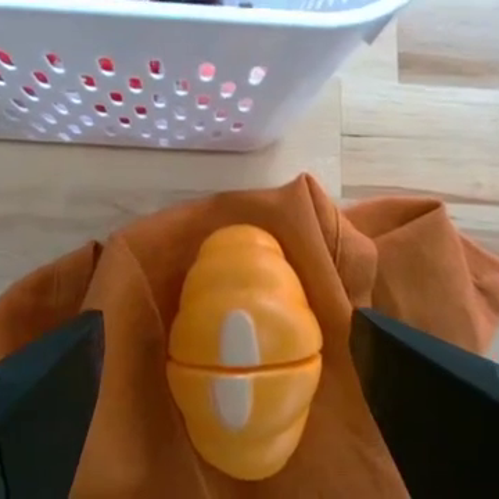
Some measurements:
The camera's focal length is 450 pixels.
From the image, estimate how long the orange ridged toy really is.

65 millimetres

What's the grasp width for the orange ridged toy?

41 millimetres

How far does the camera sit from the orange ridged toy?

113 millimetres

